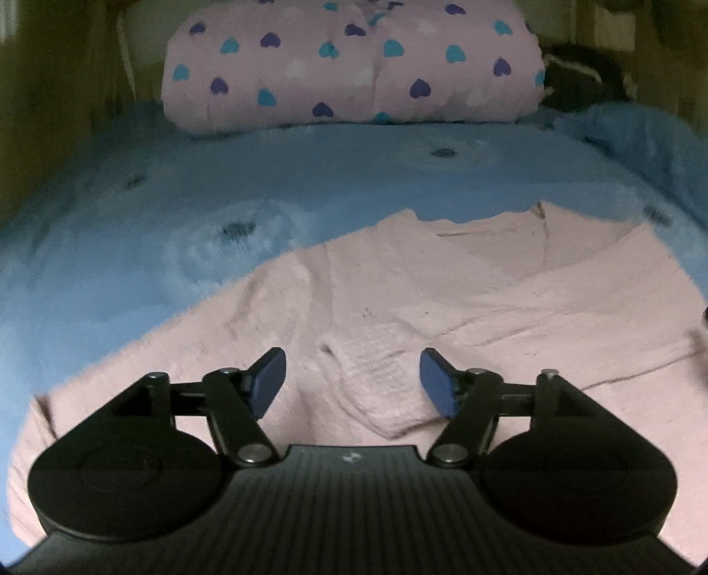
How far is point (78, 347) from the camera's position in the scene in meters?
0.227

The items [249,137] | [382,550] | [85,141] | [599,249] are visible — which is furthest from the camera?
[85,141]

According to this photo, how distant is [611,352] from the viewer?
0.623 feet

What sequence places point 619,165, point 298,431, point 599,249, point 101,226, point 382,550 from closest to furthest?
point 382,550, point 298,431, point 599,249, point 101,226, point 619,165

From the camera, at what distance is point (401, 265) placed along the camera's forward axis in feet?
0.916

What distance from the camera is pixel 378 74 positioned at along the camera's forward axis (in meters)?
0.551

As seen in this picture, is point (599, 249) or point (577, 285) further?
point (599, 249)

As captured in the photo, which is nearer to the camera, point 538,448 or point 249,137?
point 538,448

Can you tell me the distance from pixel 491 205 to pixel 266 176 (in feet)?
1.038

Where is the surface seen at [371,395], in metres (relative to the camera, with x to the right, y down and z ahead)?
(0.011, 0.072, 0.192)

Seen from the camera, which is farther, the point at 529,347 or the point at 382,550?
the point at 529,347

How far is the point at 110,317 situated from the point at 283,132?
20.51 inches

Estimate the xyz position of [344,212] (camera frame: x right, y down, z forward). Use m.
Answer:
(-0.010, -0.071, 0.357)

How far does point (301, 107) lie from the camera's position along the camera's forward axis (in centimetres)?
60.2

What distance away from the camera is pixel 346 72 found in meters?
0.550

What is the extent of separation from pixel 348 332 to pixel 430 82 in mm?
552

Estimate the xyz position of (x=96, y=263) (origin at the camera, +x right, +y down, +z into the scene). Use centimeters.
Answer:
(-33.0, -1.8, 33.0)

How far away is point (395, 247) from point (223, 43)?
23.51 inches

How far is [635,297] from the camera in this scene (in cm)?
22.2

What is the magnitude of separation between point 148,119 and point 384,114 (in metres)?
1.028

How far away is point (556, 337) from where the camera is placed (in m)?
0.209

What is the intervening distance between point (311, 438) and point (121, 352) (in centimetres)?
18.2

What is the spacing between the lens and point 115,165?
0.671 metres
